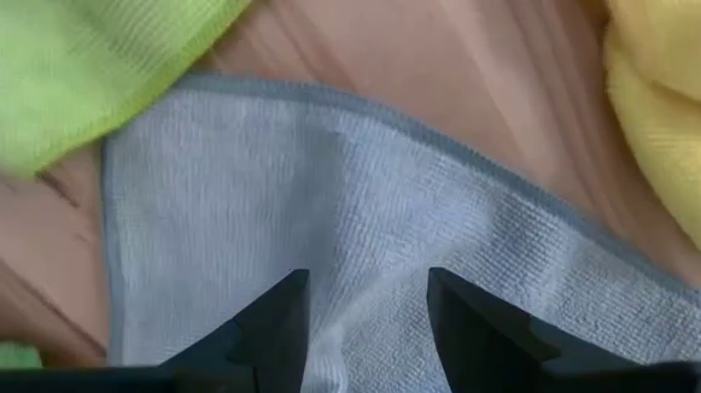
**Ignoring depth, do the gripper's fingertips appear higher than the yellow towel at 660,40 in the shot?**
no

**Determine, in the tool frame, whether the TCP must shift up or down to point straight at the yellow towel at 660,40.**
up

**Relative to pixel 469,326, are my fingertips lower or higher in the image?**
higher

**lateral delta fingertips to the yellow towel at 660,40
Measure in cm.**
8.2 to the right

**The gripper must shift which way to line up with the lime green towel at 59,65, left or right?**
left

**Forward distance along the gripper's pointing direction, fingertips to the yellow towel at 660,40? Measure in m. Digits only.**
0.026

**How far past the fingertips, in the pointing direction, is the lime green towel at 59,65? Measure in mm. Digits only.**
33

